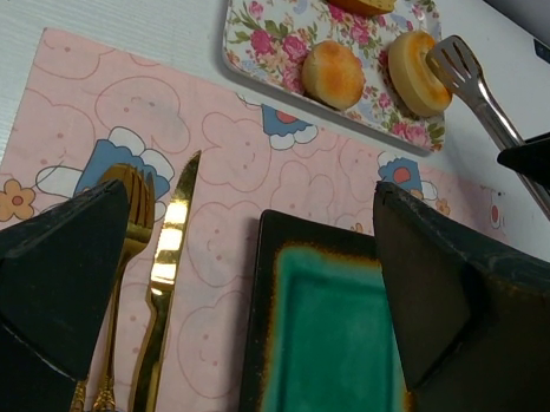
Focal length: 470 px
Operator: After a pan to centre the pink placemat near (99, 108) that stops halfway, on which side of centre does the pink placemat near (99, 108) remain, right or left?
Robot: Left.
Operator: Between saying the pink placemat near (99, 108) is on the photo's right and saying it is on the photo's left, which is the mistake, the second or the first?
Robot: The first.
